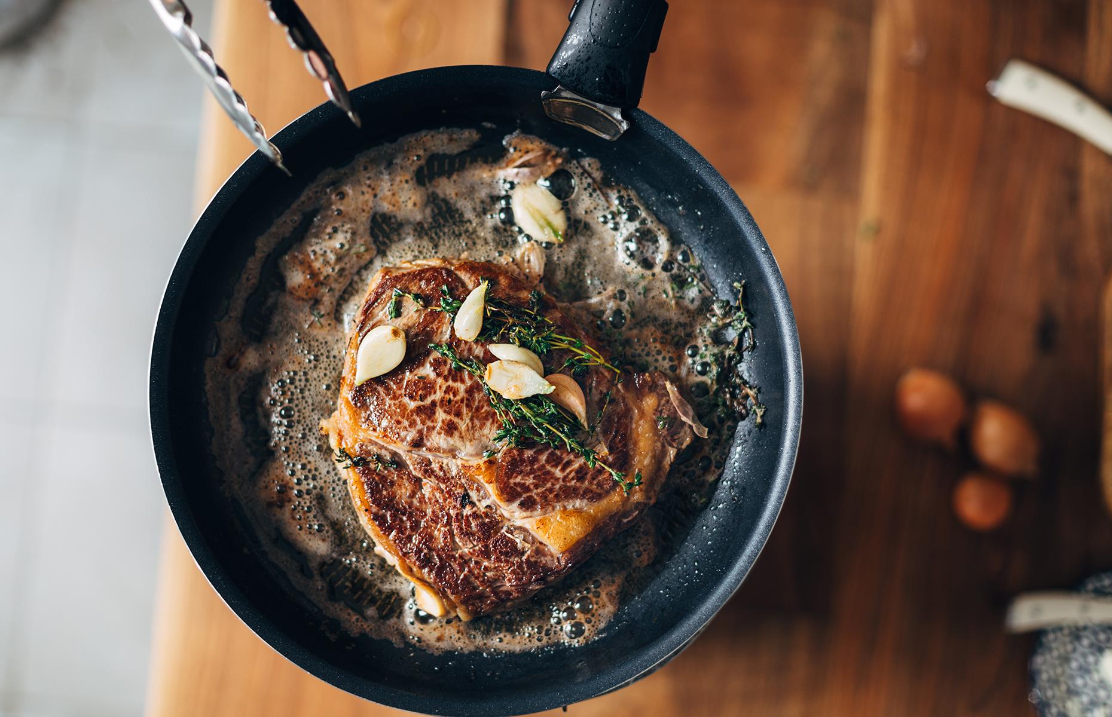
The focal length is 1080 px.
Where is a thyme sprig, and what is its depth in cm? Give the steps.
Position in the image: (535, 419)
Edge pixels: (428, 346), (635, 486)
Size in the image = √((635 - 428)² + (486 - 346)²) = 250 px
True size ≈ 10.7 cm
Depth = focal length · true size / size in the image = 1080 · 10.7 / 250 = 46.2 cm
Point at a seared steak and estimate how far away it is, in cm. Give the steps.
Position in the image: (483, 479)
Edge pixels: (349, 349), (606, 539)
Size in the image = √((606 - 349)² + (539 - 349)²) = 320 px
True size ≈ 14.0 cm
Depth = focal length · true size / size in the image = 1080 · 14.0 / 320 = 47.2 cm
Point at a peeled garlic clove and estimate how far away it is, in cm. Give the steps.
Position in the image: (515, 380)
Edge pixels: (484, 374), (555, 389)
Size in the image = √((555 - 484)² + (389 - 374)²) = 73 px
True size ≈ 3.1 cm
Depth = focal length · true size / size in the image = 1080 · 3.1 / 73 = 45.9 cm
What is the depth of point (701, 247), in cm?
51.2
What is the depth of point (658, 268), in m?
0.513
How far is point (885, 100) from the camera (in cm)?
58.5
